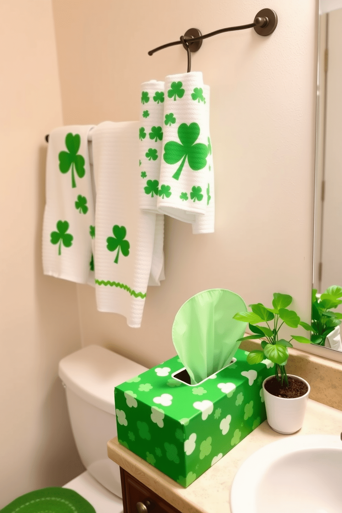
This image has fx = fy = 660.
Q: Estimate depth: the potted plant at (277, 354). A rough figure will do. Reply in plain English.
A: The depth is 103 cm.
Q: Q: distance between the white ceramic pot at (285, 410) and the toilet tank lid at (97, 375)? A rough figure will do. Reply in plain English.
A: Straight line: 53 cm.
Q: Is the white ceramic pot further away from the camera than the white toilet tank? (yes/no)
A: No.
